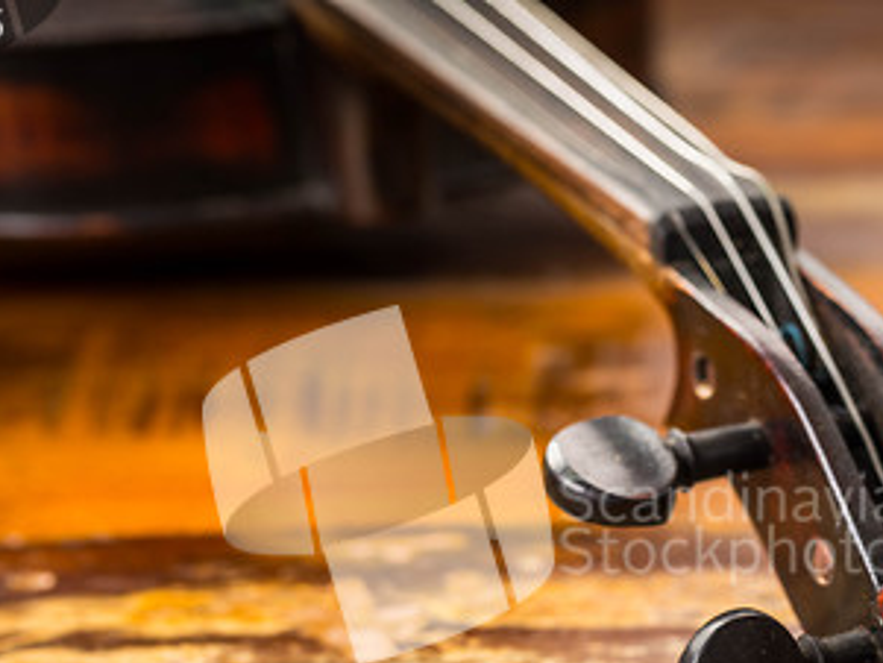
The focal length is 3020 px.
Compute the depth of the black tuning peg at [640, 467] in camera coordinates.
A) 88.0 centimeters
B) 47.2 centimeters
B
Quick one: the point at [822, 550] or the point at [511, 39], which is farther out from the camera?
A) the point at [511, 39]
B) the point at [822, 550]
A
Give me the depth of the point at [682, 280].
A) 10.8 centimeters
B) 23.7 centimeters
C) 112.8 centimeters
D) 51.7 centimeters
D
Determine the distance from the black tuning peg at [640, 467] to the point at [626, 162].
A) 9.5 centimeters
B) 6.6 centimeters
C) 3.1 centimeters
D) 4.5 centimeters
A
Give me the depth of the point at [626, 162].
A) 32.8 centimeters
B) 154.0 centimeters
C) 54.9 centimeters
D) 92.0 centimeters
C
